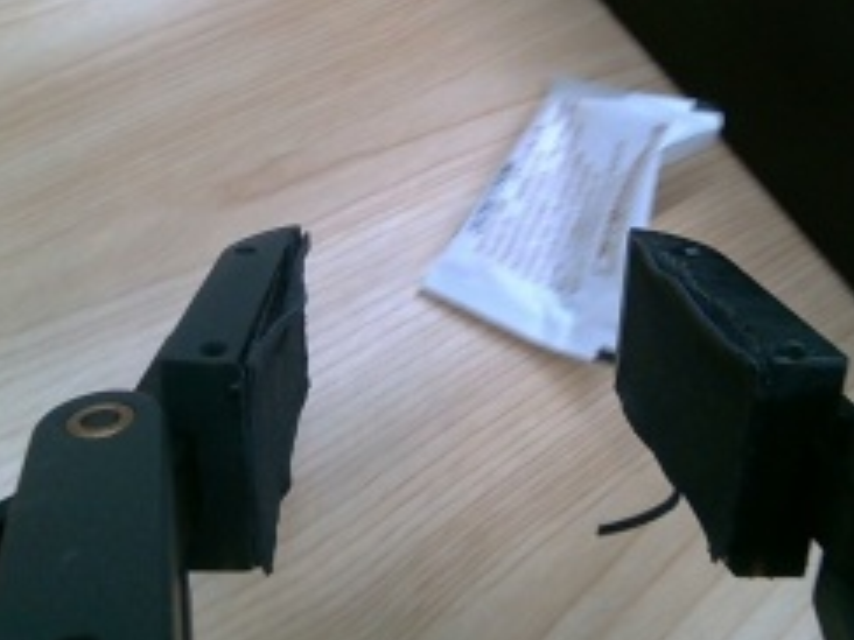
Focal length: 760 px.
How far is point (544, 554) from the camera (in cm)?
14.2
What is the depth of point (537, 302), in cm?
15.8
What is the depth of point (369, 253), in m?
0.162
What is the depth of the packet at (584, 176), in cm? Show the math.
Actual size ≈ 6.0 cm
Edge pixels: (510, 329), (625, 93)
Apparent size = √((625 - 510)² + (329 - 93)²) = 263 px
Depth = focal length · actual size / apparent size = 760 · 6.0 / 263 = 17.3 cm
